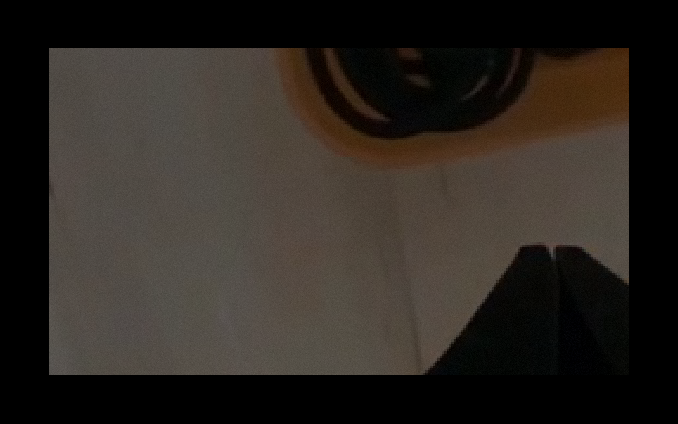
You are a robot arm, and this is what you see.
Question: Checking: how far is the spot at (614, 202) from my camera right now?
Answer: About 19.4 centimeters.

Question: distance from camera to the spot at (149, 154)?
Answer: About 19.6 centimeters.

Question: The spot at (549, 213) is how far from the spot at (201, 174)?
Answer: About 9.6 centimeters.

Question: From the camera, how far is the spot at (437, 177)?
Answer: About 19.4 centimeters.

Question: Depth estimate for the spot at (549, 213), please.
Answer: About 19.5 centimeters.

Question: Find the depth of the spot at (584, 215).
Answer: About 19.5 centimeters.

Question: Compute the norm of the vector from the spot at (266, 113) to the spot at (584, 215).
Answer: About 9.3 centimeters.

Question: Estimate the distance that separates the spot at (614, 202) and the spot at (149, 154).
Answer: About 12.8 centimeters.

